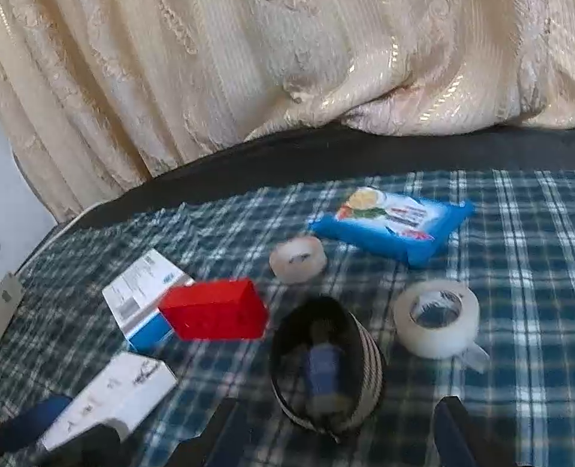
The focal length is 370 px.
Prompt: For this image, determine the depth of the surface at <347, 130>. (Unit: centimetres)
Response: It's 43.8 centimetres away.

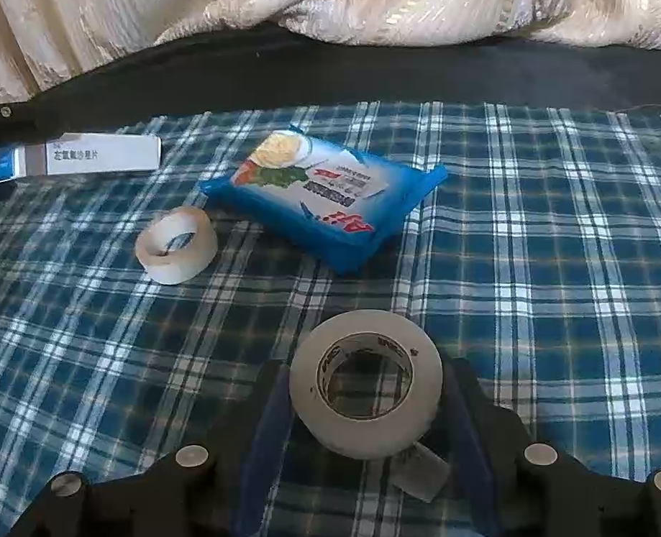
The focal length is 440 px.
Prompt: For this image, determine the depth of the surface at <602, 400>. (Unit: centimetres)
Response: It's 11.8 centimetres away.

